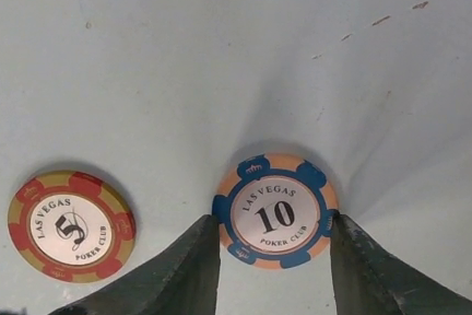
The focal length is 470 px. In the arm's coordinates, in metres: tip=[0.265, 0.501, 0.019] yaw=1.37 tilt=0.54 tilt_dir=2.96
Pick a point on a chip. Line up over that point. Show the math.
Chip: pixel (276, 195)
Where the gripper would land: (274, 223)
Gap right in the picture: about 0.001 m
Gap up in the picture: about 0.010 m
Picture right, in the arm's axes = (cos(yaw), sin(yaw)) = (cos(1.37), sin(1.37)) = (0.199, 0.980)
Picture up, in the arm's axes = (-sin(yaw), cos(yaw)) = (-0.980, 0.199)
Move = gap right * picture right + gap up * picture up = 0.001 * (0.199, 0.980) + 0.010 * (-0.980, 0.199) = (-0.010, 0.003) m
Goal = tip + move = (0.265, 0.501) + (-0.010, 0.003) = (0.255, 0.504) m
Distance to move = sqrt((-0.010)^2 + 0.003^2) = 0.010 m
Lined up already (within 0.02 m)? 0.010 < 0.02, so yes
